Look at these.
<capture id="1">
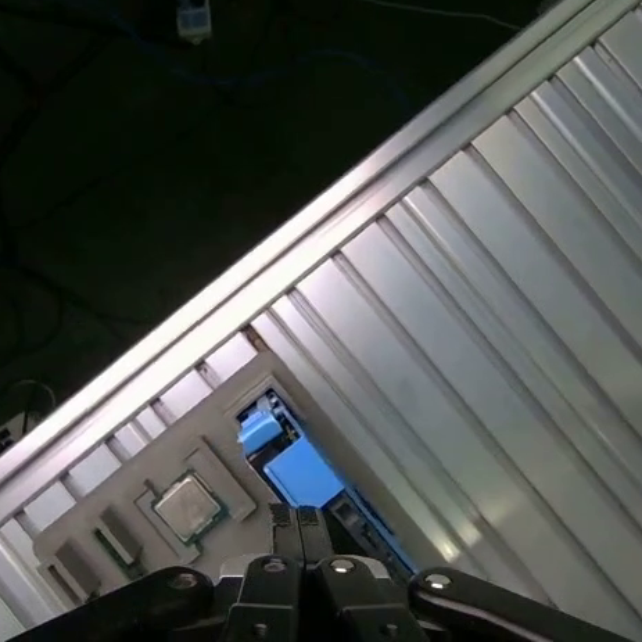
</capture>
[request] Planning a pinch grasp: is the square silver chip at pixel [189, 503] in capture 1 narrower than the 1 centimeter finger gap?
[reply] no
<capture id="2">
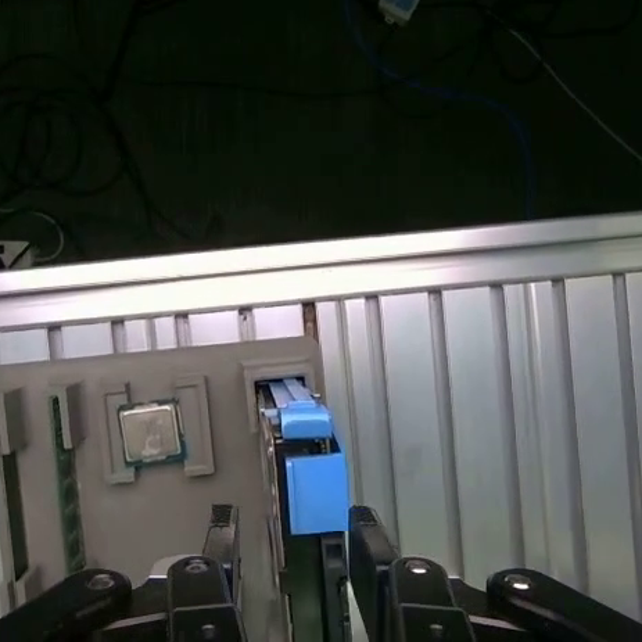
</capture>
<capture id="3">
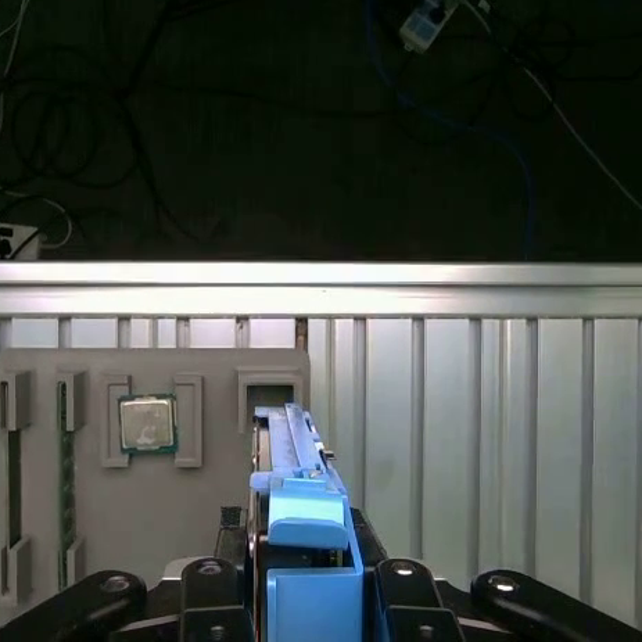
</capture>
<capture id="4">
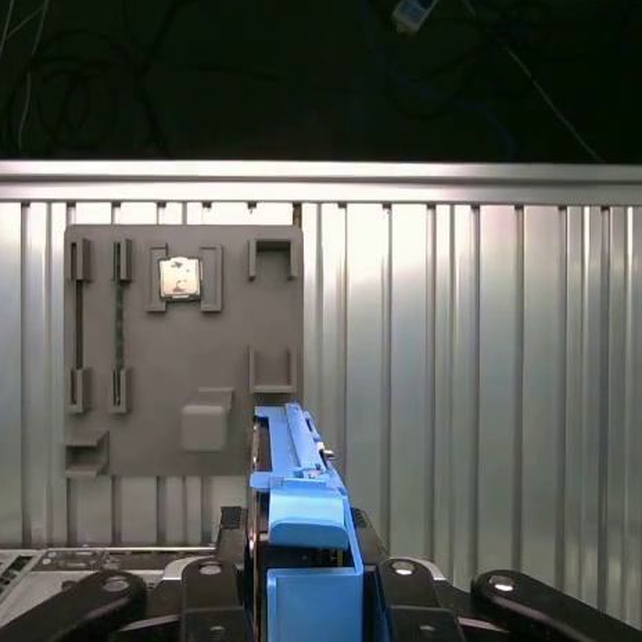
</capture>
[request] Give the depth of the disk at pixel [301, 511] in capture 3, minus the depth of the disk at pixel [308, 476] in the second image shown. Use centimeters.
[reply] -5.4
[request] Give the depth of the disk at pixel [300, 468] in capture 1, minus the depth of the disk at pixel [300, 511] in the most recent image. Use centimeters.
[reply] 9.0
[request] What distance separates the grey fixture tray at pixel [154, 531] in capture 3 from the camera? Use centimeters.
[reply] 36.2
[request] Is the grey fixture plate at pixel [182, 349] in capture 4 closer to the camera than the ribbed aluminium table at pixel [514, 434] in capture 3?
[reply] no
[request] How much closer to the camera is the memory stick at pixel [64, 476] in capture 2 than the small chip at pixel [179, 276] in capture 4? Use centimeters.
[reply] 14.6
